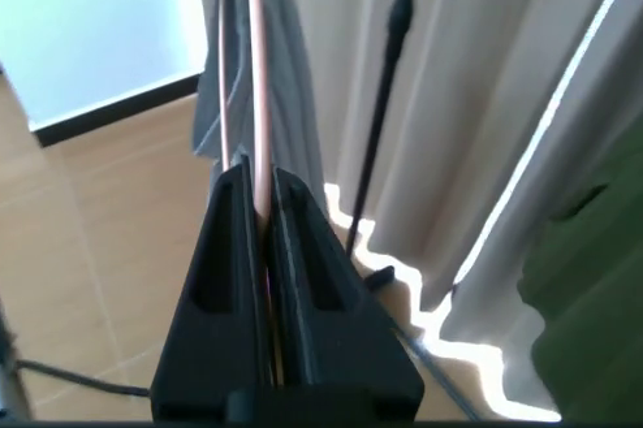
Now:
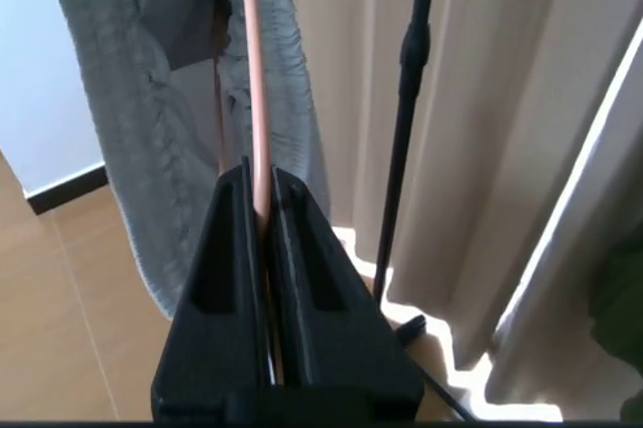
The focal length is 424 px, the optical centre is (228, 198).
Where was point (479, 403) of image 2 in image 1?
[433, 340]
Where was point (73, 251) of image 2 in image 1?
[77, 184]
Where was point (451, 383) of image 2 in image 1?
[412, 323]
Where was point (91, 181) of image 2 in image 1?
[98, 119]
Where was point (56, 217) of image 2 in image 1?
[62, 151]
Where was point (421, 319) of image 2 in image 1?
[392, 268]
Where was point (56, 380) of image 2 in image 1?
[58, 298]
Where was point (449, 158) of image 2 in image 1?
[432, 119]
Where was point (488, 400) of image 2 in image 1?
[442, 336]
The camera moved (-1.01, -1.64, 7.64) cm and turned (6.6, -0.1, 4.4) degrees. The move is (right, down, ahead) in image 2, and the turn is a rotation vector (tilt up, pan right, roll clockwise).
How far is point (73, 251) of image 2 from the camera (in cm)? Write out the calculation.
In image 1: (77, 184)
Lens distortion: small
With the camera's turn undone = (77, 184) rotated by (-6.6, 0.1, -4.4) degrees = (78, 245)
Disparity in y = 245 − 251 = -6 px, too small to triangulate
Estimated depth ≈ 153.5 cm
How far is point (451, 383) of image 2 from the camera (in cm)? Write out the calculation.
In image 1: (412, 323)
Lens distortion: small
With the camera's turn undone = (412, 323) rotated by (-6.6, 0.1, -4.4) degrees = (432, 363)
Disparity in y = 363 − 383 = -20 px
Pixels from centre = 363 − 198 = 165 px
Depth = (focal length × move down − pixels from centre × move ahead) / disparity = (424 × (-1.64) − 165 × 7.64) / (-20) = (-695.36 − 1260.6) / (-20) = -1955.96 / (-20) = 97.8 cm
